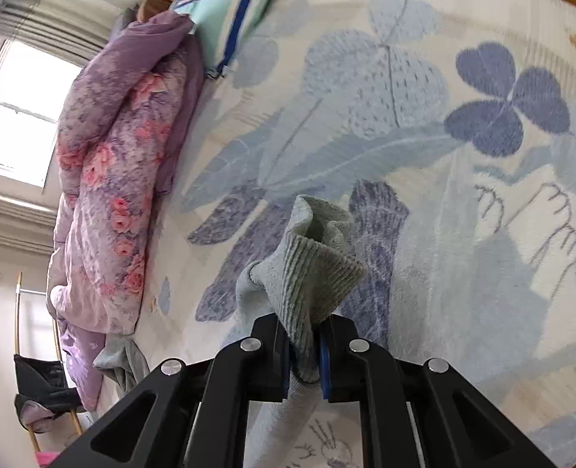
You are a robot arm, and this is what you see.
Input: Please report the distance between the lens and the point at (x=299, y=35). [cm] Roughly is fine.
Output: 34 centimetres.
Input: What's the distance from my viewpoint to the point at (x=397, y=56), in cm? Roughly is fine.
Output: 23 centimetres.
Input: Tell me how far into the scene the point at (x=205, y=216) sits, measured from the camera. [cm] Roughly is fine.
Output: 39 centimetres.
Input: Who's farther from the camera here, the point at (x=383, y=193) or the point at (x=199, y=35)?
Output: The point at (x=199, y=35).
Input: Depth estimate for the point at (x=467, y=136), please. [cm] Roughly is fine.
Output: 18 centimetres.
